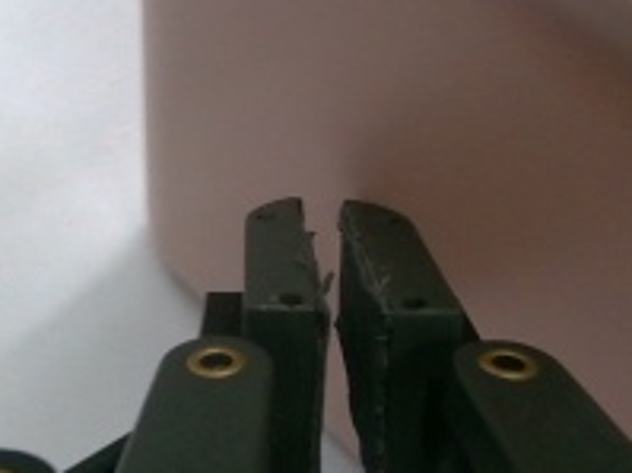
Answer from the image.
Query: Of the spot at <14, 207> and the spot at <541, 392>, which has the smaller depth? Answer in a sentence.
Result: Looking at the spot at <14, 207> and the spot at <541, 392>, the camera sits closer to the spot at <541, 392>.
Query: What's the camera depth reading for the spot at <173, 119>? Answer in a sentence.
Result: Measured from the camera, the spot at <173, 119> is 14.8 centimetres away.
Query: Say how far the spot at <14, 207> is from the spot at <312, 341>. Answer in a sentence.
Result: The straight-line distance between the spot at <14, 207> and the spot at <312, 341> is 12.9 centimetres.
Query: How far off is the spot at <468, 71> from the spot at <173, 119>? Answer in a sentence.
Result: Measured in 3D, the distance from the spot at <173, 119> to the spot at <468, 71> is 7.7 centimetres.
